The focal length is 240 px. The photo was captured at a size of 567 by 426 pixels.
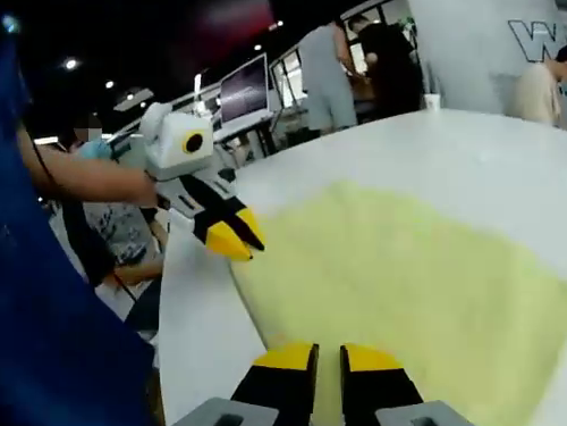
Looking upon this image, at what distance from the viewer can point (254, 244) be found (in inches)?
10.52

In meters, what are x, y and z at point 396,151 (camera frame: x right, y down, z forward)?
(0.234, -0.135, 0.459)

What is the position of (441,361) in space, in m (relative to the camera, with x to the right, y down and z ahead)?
(0.092, 0.089, 0.100)

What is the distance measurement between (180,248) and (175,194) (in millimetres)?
151

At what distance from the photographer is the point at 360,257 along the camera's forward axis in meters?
0.21

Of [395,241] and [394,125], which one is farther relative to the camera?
[394,125]

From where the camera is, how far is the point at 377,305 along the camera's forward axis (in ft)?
0.52

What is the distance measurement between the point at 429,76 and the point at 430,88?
0.13 m

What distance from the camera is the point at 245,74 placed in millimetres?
851

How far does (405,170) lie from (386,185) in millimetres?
66

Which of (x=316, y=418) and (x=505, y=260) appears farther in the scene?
(x=505, y=260)

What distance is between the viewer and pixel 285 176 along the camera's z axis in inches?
20.37

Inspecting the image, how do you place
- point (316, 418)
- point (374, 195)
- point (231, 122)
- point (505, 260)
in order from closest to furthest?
point (316, 418)
point (505, 260)
point (374, 195)
point (231, 122)

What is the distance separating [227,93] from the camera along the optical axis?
0.97 m

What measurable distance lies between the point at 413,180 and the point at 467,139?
0.30m

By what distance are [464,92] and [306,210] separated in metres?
2.64

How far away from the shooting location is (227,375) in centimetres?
14.4

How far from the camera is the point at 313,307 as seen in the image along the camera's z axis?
0.587ft

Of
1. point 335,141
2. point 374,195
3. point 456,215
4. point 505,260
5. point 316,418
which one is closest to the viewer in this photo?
point 316,418

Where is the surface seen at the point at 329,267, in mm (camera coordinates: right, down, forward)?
(42, 50, 214)

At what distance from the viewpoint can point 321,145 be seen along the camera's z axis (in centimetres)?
68.8

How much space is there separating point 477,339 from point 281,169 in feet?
1.73
